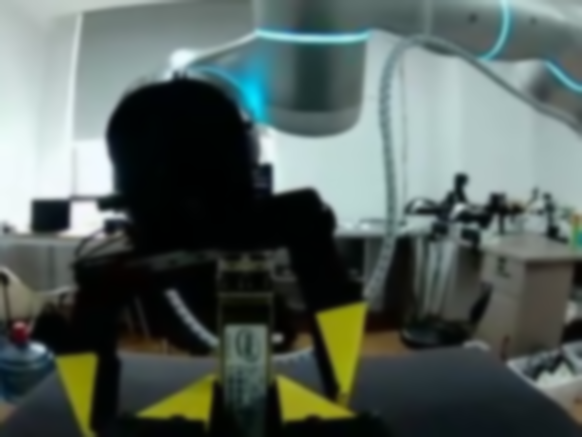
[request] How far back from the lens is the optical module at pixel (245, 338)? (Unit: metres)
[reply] 0.10
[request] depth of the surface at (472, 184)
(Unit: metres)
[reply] 2.85
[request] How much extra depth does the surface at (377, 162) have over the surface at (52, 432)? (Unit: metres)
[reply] 2.55
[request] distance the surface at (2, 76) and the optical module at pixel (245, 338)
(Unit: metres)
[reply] 3.03
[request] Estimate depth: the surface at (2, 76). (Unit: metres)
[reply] 2.07
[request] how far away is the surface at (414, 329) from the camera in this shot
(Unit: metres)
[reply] 1.65
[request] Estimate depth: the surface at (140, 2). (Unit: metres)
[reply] 2.64
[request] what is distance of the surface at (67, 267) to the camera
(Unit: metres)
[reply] 2.80
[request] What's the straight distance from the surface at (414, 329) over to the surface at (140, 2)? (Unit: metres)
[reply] 3.04
